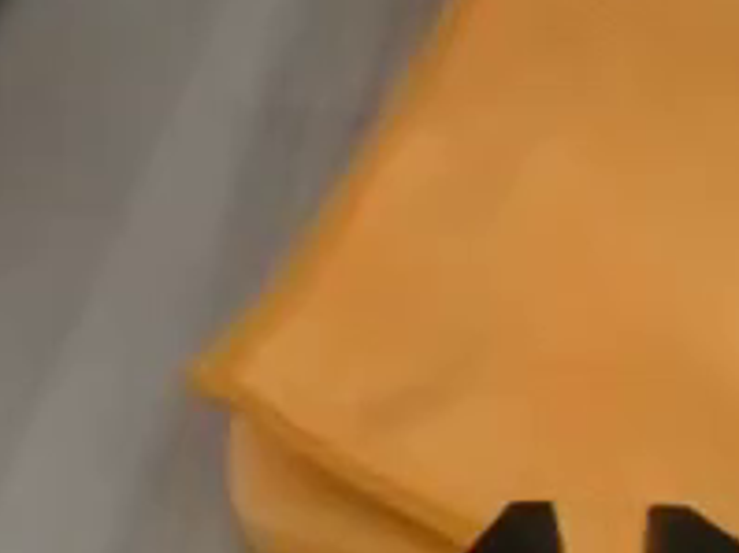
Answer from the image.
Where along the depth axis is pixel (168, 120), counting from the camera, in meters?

0.238

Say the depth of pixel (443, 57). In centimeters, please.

23.8

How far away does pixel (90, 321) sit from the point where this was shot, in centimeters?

21.4

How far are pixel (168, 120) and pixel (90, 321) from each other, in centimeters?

4.6

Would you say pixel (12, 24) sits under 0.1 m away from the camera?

No.

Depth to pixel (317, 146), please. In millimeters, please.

233

